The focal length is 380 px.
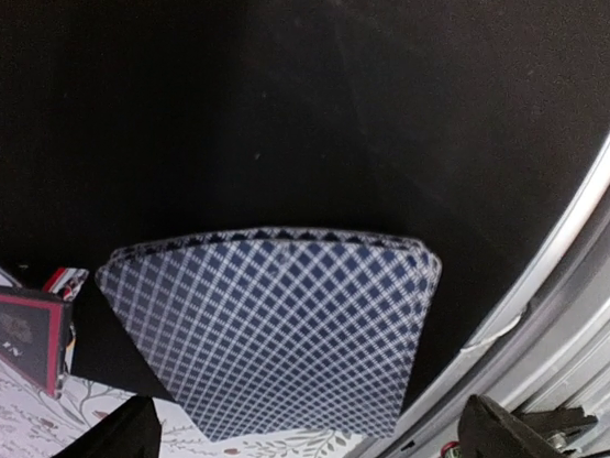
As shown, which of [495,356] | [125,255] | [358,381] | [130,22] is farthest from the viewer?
[495,356]

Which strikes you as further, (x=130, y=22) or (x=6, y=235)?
(x=6, y=235)

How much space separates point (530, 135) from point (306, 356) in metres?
0.066

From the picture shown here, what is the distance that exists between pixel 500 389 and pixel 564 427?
2.16 inches

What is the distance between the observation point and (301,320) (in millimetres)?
75

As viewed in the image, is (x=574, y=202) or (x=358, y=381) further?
(x=358, y=381)

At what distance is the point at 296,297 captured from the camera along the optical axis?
0.071 meters

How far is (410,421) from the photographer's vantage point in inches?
6.42

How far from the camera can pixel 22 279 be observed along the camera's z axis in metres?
0.078

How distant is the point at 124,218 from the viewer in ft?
0.223

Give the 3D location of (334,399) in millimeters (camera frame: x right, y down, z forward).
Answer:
(8, 47, 96)

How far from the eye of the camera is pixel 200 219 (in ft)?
0.223

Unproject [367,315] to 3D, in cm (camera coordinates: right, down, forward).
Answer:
(1.2, 1.7, 7.2)

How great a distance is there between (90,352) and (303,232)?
82 mm

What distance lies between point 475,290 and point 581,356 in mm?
74

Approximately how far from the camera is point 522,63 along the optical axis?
0.049 metres

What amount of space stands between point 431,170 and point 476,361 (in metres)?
0.115

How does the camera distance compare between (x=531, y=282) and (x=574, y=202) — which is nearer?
(x=574, y=202)

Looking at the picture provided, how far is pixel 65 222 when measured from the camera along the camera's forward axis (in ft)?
0.225

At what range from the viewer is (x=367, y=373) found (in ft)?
0.281

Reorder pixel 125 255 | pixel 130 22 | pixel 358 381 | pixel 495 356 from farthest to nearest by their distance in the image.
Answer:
pixel 495 356
pixel 358 381
pixel 125 255
pixel 130 22

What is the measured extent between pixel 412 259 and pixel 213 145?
3.8cm

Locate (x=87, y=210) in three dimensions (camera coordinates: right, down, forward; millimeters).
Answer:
(-44, -4, 67)
